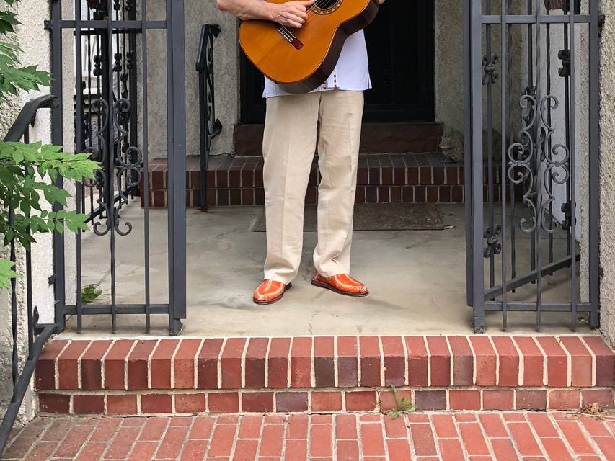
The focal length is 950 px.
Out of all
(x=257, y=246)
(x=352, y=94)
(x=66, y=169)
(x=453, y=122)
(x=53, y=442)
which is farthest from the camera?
(x=453, y=122)

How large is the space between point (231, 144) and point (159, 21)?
10.2 ft

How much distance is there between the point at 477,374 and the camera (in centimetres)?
335

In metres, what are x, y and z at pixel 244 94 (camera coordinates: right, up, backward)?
(-0.45, 0.97, -6.70)

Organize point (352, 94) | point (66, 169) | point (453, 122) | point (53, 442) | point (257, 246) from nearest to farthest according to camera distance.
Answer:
point (66, 169) → point (53, 442) → point (352, 94) → point (257, 246) → point (453, 122)

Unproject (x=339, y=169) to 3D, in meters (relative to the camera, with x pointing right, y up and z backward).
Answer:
(0.14, 0.26, -4.03)

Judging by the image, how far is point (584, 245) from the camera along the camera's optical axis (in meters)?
3.70

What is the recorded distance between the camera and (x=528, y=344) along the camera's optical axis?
342 centimetres

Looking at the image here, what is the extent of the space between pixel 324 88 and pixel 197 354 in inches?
48.7

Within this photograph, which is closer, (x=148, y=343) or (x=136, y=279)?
(x=148, y=343)

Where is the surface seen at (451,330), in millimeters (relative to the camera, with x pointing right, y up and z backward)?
(546, -378, -3586)

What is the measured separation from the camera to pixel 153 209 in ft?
19.6

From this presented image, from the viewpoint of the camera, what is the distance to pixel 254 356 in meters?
3.36

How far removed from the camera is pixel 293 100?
3939 mm

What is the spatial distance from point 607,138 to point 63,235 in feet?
6.77

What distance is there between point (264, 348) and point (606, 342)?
1245 mm

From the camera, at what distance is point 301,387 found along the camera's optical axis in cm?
338

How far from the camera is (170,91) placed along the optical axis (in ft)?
11.4

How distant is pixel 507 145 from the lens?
632 cm

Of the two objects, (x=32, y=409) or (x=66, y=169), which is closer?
(x=66, y=169)

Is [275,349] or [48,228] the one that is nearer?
[48,228]

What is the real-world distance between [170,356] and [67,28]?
1.29 metres

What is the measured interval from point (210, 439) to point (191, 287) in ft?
3.64
